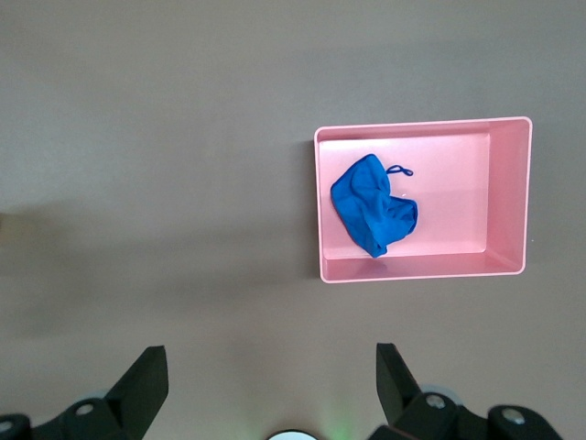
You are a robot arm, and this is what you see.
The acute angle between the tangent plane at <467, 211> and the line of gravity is 89 deg.
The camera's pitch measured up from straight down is 10 deg.
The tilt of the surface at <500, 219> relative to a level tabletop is 87 deg.
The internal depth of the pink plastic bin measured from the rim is 9.3 centimetres.
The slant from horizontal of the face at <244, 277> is 0 deg.
